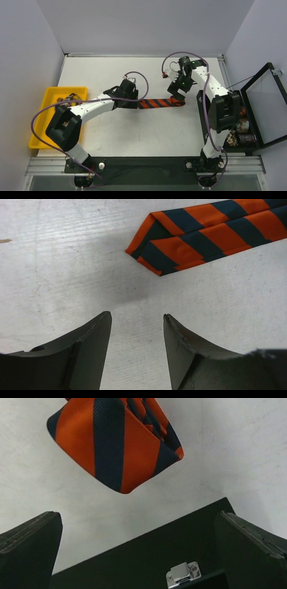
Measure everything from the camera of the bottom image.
Give me the side offset to the black case at x=126, y=567, measured from the fingertips. -> 0.4 in to the left.
How much further along its pointing direction must the tool tip go to reach the level of the black case at x=126, y=567? -> Around 1.1 in.
